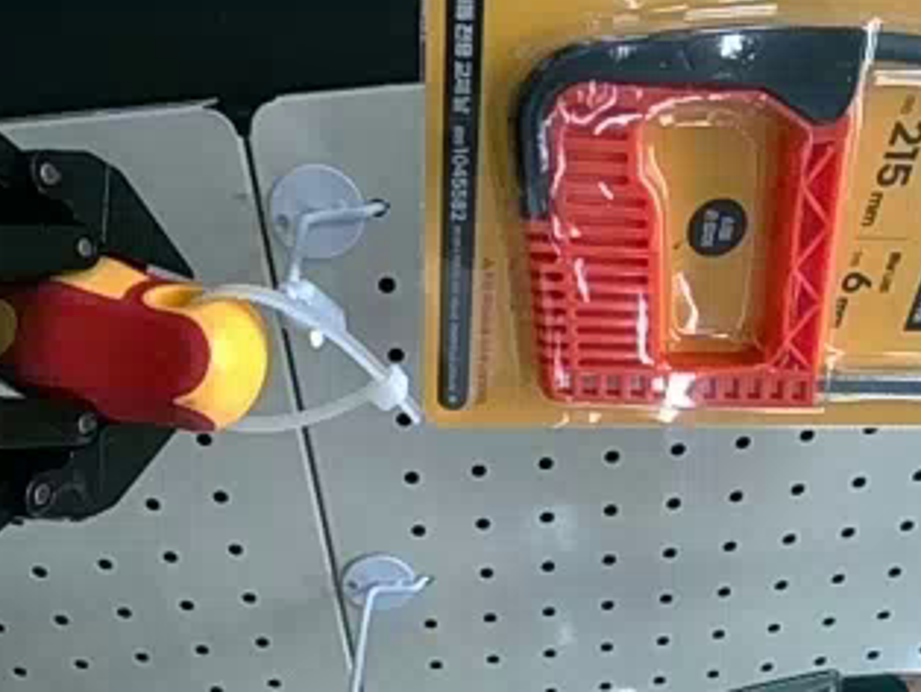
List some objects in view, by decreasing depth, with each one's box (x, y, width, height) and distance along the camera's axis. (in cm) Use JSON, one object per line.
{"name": "white pegboard hook", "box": [343, 554, 88, 138], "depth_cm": 29.4}
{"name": "white pegboard hook", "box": [270, 164, 120, 117], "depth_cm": 22.4}

